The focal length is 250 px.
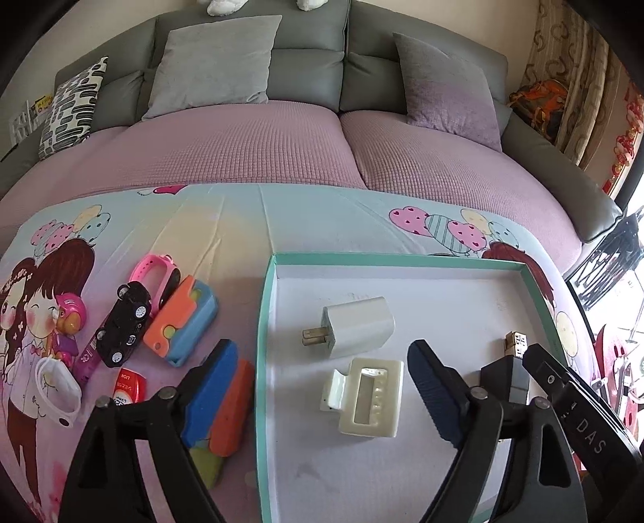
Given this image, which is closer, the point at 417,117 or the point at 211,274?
the point at 211,274

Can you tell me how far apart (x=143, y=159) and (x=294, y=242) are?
1.289ft

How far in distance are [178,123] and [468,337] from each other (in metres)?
0.70

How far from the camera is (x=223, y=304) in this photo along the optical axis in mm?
193

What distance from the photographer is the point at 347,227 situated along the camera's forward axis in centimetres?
26.1

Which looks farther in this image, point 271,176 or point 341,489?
point 271,176

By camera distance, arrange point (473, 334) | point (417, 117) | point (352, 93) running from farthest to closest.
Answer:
1. point (352, 93)
2. point (417, 117)
3. point (473, 334)

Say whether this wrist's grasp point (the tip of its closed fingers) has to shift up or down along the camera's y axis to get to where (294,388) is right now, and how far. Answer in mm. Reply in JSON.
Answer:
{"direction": "down", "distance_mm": 42}

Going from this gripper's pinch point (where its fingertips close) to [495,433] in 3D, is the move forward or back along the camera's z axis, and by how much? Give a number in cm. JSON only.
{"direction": "back", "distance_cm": 8.4}

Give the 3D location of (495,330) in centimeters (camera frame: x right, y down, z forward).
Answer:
(17.4, 5.3, 19.8)

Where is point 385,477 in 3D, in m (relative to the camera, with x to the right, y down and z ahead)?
(0.044, 0.136, 0.123)

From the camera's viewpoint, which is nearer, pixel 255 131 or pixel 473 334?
pixel 473 334

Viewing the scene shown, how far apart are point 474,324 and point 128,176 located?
1.852 feet

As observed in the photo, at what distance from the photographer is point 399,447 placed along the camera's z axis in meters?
0.14

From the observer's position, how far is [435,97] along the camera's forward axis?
0.54m

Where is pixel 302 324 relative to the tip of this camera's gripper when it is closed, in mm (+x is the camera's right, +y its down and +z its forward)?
(-14, 1, 58)

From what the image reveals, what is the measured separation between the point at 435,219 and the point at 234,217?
0.816 feet

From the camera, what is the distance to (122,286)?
0.15 metres

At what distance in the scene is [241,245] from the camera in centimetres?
23.1

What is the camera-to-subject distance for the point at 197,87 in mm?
481

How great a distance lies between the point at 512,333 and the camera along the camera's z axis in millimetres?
182

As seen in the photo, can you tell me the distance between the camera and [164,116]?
49.0 centimetres

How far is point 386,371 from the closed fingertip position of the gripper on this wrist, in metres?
0.05

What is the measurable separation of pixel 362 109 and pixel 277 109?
328 millimetres

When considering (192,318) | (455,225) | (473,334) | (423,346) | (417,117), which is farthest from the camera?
(417,117)

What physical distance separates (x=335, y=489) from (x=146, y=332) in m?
0.17

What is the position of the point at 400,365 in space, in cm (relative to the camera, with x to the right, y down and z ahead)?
(5.1, 5.7, 14.5)
